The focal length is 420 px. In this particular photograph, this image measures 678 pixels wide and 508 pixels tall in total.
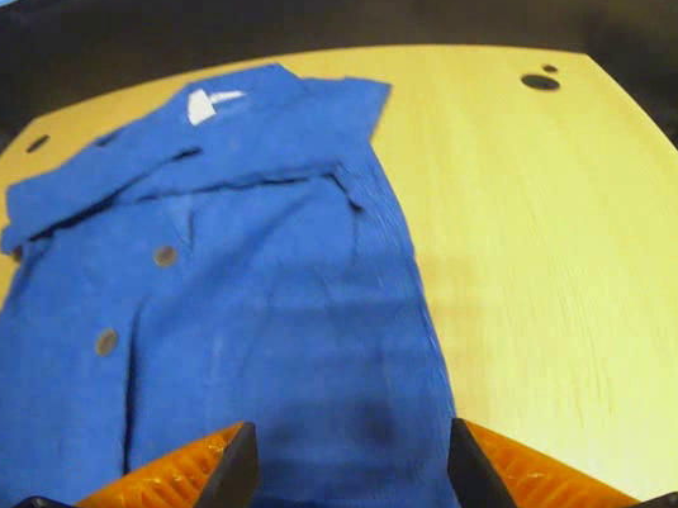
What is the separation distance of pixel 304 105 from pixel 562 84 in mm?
367

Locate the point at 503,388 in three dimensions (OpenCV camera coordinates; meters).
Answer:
(0.103, 0.094, 0.226)

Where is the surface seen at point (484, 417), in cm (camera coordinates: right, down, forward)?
(8.8, 11.1, 21.6)

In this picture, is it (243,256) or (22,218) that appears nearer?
(243,256)

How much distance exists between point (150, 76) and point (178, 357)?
0.665 m

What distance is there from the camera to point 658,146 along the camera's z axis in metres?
0.362

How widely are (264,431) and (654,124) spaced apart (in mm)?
590

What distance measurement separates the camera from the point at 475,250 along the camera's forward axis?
0.986 ft

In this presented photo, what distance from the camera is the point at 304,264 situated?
30.3 centimetres

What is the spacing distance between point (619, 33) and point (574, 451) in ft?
2.368

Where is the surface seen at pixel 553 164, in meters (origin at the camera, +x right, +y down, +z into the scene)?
(0.213, -0.105, 0.357)

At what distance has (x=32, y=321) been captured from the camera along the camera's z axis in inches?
11.61

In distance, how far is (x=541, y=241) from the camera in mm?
296

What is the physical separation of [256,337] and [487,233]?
0.652ft

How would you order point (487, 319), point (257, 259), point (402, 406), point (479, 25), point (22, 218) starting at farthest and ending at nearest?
point (479, 25)
point (22, 218)
point (257, 259)
point (487, 319)
point (402, 406)

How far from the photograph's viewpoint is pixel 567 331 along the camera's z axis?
243mm

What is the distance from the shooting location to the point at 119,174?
0.402 metres

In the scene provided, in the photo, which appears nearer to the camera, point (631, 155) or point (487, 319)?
point (487, 319)

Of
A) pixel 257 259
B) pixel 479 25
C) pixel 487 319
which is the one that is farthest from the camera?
pixel 479 25

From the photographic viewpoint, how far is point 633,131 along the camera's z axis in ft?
1.266

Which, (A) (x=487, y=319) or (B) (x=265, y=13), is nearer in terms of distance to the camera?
(A) (x=487, y=319)

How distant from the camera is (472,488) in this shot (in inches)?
4.16

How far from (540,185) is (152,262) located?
1.168 ft
